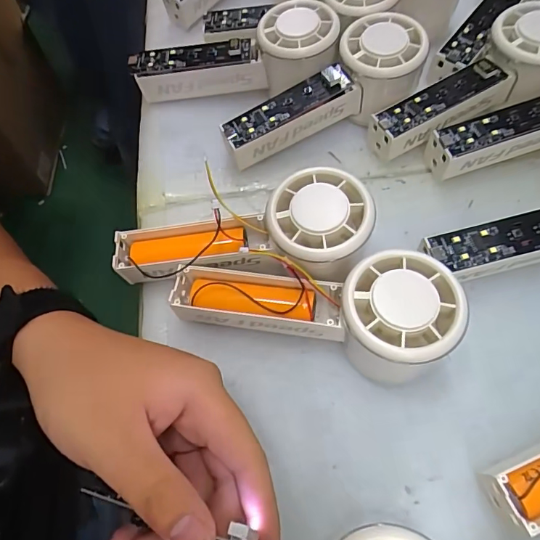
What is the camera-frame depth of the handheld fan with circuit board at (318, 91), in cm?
31.4
